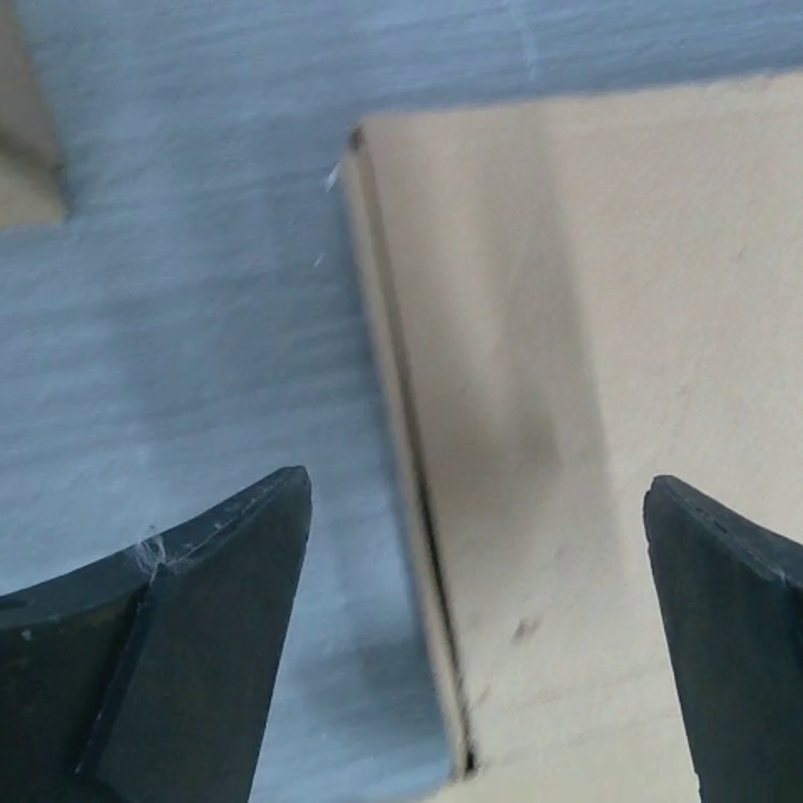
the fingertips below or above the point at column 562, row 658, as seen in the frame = above
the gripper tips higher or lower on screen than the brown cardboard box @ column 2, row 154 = lower
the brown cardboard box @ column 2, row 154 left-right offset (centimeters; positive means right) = -12.2
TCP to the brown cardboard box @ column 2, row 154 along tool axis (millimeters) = 74
